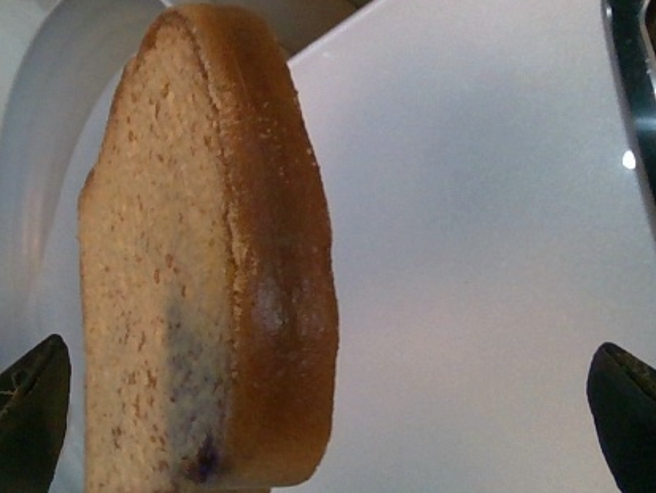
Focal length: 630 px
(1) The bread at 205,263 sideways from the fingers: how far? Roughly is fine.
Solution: left: 2 centimeters
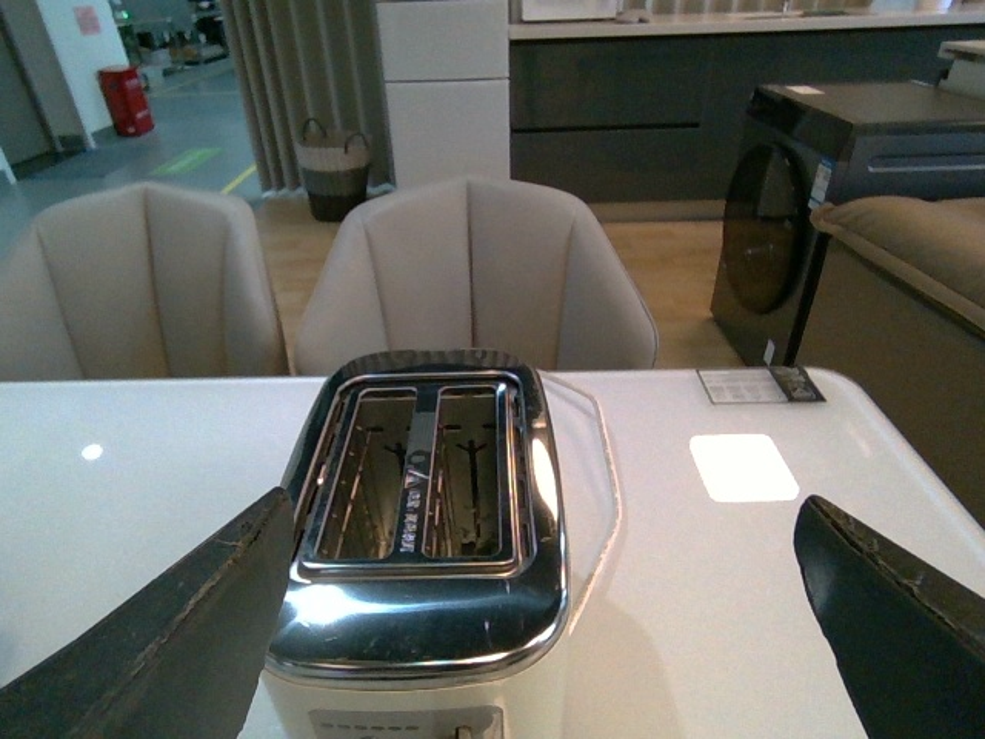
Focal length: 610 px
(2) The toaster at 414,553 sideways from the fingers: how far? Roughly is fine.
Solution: left: 5 centimeters
